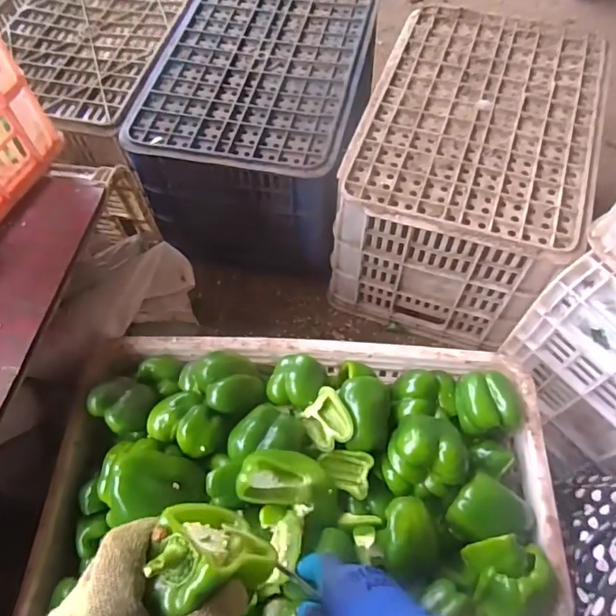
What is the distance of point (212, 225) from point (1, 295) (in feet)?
1.459

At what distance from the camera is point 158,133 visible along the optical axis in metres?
0.789

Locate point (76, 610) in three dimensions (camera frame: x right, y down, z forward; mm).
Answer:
(-132, 172, 271)

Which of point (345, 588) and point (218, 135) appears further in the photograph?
point (218, 135)

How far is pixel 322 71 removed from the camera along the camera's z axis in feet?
2.794

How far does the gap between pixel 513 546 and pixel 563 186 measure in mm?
491

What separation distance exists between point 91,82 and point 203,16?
0.244 m

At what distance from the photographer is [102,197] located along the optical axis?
618 mm

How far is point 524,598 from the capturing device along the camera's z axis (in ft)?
1.425

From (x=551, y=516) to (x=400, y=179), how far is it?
1.544ft

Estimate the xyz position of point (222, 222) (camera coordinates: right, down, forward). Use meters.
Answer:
(-0.160, -0.160, 0.926)

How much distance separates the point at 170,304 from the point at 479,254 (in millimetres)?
457

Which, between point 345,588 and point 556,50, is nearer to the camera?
point 345,588

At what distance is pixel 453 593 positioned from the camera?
460 millimetres

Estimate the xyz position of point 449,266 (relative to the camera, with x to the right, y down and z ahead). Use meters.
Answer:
(0.210, -0.061, 0.737)

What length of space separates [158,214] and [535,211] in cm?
64.0

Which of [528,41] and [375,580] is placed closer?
[375,580]

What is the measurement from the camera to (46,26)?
96.9 centimetres

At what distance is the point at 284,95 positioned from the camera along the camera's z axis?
834 millimetres

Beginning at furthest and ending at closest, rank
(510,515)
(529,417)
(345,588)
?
1. (529,417)
2. (510,515)
3. (345,588)

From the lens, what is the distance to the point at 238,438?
0.516m

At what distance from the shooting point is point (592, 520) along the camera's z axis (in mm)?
473

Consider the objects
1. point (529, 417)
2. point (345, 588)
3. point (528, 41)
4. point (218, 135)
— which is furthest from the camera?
point (528, 41)
